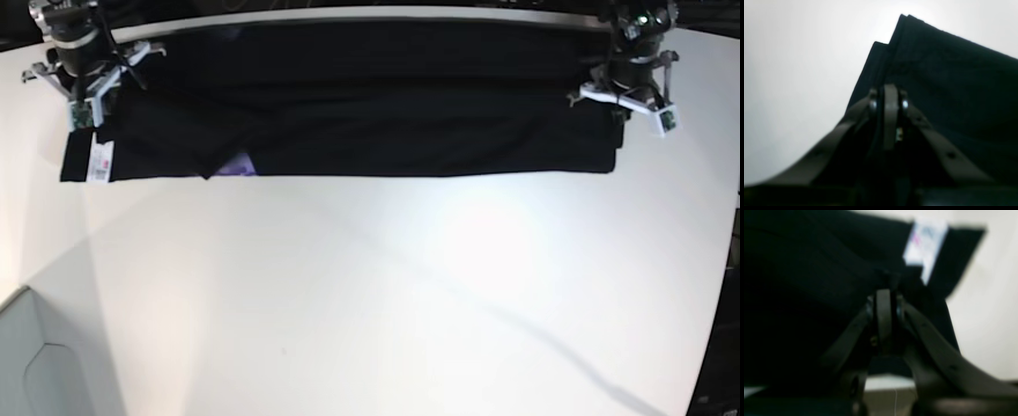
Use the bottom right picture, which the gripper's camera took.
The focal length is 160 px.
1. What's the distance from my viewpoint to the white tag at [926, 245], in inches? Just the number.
6.9
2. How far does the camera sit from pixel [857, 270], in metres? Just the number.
0.165
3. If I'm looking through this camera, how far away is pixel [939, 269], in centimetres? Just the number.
18.0
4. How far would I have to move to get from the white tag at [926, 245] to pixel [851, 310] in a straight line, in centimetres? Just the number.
11.2
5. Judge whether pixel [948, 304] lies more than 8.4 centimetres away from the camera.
yes
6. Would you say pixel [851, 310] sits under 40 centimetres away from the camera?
yes
